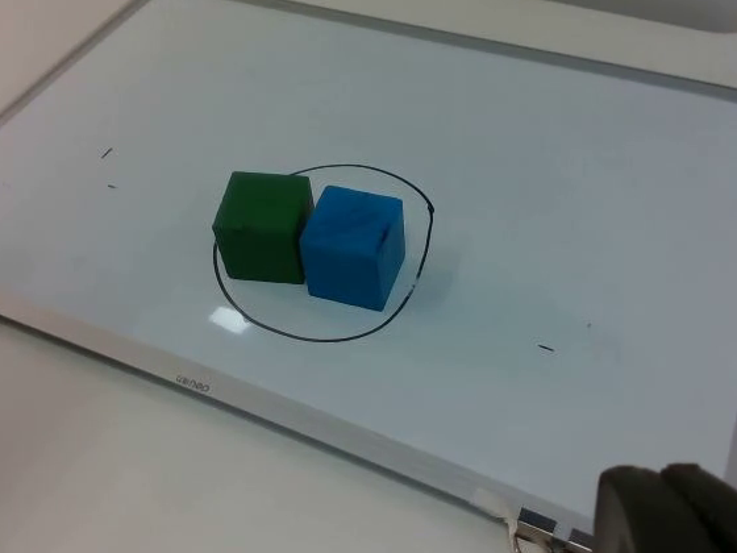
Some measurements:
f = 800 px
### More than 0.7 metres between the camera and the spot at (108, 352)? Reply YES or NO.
NO

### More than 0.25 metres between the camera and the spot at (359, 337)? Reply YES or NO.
YES

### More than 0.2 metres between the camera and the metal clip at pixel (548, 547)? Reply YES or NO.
YES

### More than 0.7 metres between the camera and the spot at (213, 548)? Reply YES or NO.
NO

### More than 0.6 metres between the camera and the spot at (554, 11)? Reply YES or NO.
YES

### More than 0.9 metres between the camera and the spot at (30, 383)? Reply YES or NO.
NO

